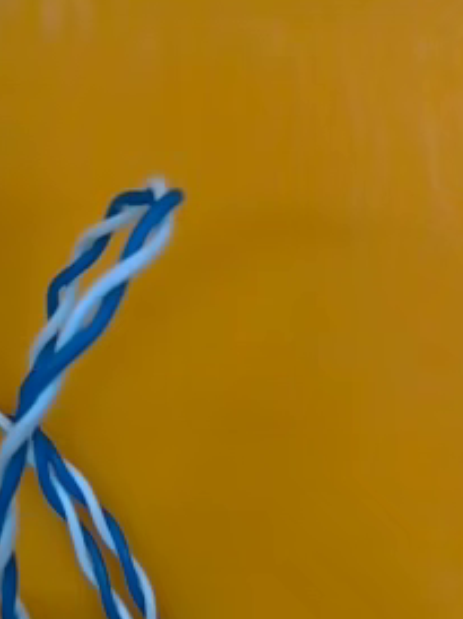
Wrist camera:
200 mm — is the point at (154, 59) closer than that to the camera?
Yes.
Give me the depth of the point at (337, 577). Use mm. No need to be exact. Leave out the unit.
97
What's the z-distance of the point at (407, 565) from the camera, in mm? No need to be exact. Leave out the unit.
97
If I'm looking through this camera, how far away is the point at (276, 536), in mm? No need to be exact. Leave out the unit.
96
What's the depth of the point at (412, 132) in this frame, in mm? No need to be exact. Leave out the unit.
89
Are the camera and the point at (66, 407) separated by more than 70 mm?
Yes.
